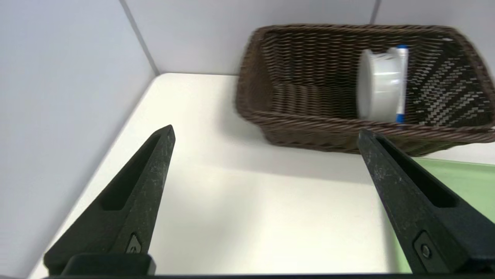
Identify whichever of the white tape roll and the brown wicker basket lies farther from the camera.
the brown wicker basket
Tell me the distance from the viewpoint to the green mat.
31.9 centimetres
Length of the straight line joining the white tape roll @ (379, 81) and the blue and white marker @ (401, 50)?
5.4 centimetres
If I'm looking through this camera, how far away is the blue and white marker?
30.8 centimetres
